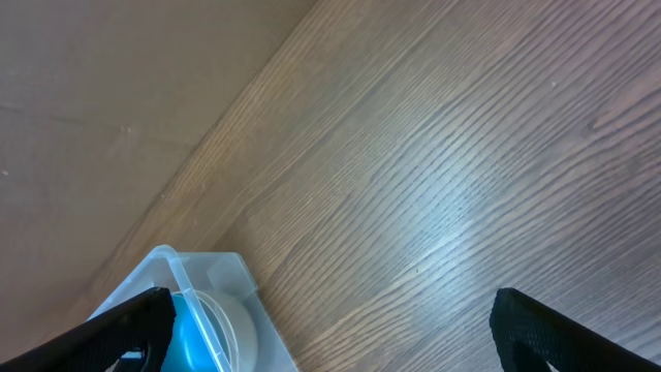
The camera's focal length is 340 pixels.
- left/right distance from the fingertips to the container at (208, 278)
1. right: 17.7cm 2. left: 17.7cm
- 2
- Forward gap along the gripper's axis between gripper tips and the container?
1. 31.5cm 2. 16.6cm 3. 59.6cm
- 1
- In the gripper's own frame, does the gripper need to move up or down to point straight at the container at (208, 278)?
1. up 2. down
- 2
